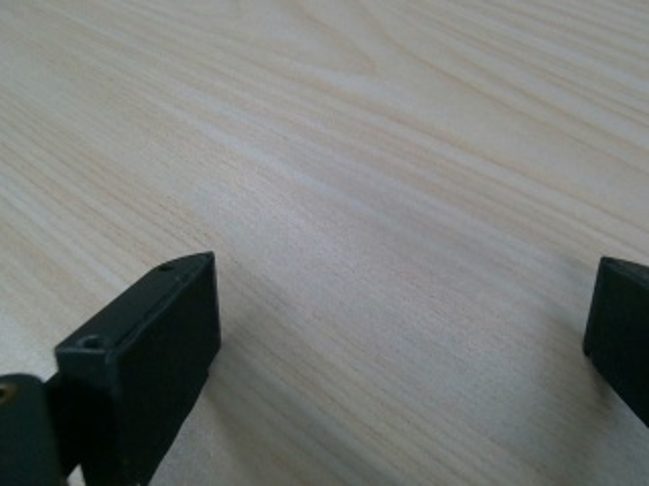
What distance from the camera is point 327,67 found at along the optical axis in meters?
0.146

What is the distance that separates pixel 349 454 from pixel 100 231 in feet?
0.281

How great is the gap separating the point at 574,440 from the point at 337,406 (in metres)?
0.051

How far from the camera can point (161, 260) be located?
11.7 cm

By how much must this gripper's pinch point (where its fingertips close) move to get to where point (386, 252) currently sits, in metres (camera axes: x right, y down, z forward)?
(-0.001, -0.004, 0.002)

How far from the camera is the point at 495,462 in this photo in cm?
8.9

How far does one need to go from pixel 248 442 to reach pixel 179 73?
0.117 meters

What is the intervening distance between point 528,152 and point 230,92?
0.309 ft

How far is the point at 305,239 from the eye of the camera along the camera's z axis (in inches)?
4.59

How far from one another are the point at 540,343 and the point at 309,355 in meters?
0.054

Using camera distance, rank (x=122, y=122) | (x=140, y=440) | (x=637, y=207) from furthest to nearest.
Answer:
(x=122, y=122) > (x=637, y=207) > (x=140, y=440)

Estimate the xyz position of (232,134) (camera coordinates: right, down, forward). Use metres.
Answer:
(-0.027, -0.033, 0.135)

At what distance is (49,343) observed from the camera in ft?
0.356

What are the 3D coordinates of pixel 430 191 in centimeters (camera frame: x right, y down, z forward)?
(3.0, -1.4, 12.1)

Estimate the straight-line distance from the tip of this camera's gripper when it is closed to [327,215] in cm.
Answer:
2.3

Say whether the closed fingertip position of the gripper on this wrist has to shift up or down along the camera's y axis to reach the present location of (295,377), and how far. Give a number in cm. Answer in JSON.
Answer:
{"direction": "down", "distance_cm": 2.4}

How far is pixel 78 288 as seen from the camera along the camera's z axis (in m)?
0.115

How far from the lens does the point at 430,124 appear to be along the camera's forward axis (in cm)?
13.2

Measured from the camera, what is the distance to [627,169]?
121mm

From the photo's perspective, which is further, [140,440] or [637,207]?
[637,207]

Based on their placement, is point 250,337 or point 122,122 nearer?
point 250,337

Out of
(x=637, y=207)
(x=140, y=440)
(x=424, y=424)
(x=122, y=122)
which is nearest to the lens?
(x=140, y=440)

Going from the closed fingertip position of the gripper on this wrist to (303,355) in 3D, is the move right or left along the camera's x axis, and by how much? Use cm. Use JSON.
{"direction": "left", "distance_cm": 2.2}

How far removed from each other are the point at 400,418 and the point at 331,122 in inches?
3.40

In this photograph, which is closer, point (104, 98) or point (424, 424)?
point (424, 424)

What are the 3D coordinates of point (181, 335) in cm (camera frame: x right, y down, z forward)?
(-2.3, 1.5, 7.3)

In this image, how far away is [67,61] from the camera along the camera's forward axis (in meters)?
0.155
